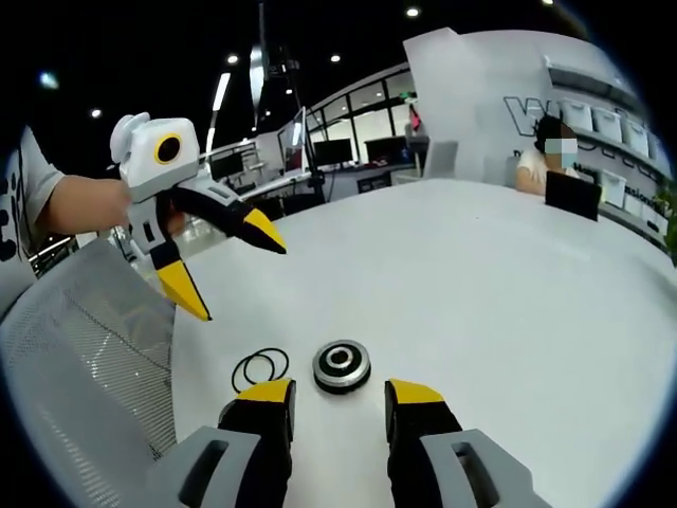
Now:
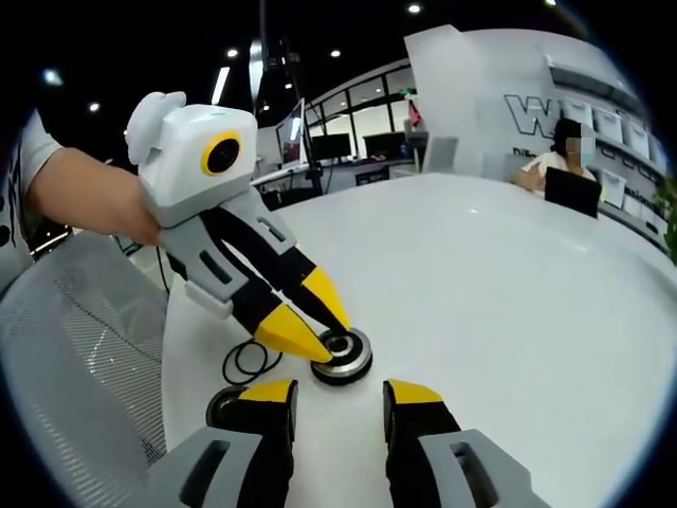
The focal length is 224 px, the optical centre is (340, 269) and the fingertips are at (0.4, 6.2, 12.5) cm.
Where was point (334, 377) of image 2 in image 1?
[335, 386]
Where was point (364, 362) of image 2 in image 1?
[363, 372]
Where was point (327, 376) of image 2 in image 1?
[328, 385]
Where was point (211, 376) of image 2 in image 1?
[220, 387]
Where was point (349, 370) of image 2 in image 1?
[349, 380]
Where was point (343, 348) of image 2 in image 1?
[343, 360]
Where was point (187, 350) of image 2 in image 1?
[197, 361]
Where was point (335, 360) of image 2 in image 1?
[336, 371]
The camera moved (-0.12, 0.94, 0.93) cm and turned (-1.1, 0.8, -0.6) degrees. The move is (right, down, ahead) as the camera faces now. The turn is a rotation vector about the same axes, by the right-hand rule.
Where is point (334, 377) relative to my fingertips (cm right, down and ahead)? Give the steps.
In image 1: (335, 386)
Lens distortion: small
Without the rotation = (335, 386) rotated by (1.1, -0.8, 0.6) degrees = (331, 381)
Parallax in y = 381 - 377 = 4 px, too small to triangulate
Estimated depth ~ 13.1 cm
Right of the camera ~ -0.4 cm
Down from the camera ~ 6.9 cm
From the fingertips = (right, down, depth) - fingertips = (-0.4, 6.9, 13.1) - (0.4, 6.2, 12.5) = (-0.8, 0.7, 0.6) cm
Between the fingers? maybe
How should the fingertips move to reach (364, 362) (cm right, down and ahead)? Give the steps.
In image 1: (363, 372)
Lens distortion: small
Without the rotation = (363, 372) rotated by (1.1, -0.8, 0.6) degrees = (359, 367)
Parallax in x = 359 - 364 = -5 px, too small to triangulate
Estimated depth ~ 13.5 cm
Right of the camera ~ 1.5 cm
Down from the camera ~ 6.0 cm
From the fingertips = (right, down, depth) - fingertips = (1.5, 6.0, 13.5) - (0.4, 6.2, 12.5) = (1.1, -0.2, 1.0) cm
Between the fingers? maybe
